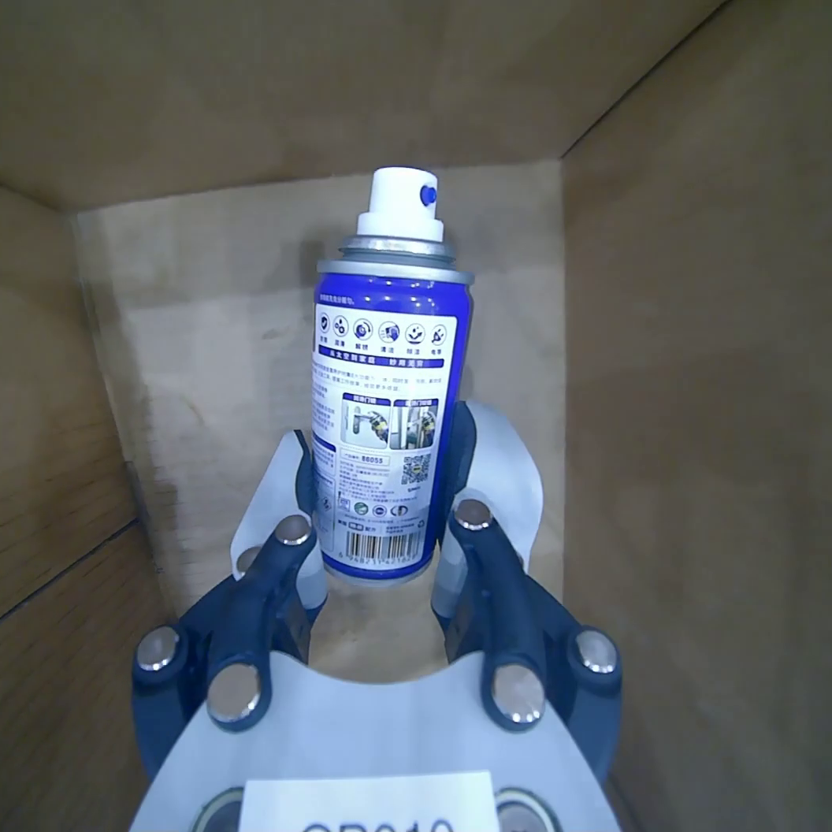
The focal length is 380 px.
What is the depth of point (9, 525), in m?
0.118
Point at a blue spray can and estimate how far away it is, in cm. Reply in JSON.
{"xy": [393, 307], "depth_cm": 8.7}
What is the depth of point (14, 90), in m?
0.086
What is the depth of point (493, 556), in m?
0.078
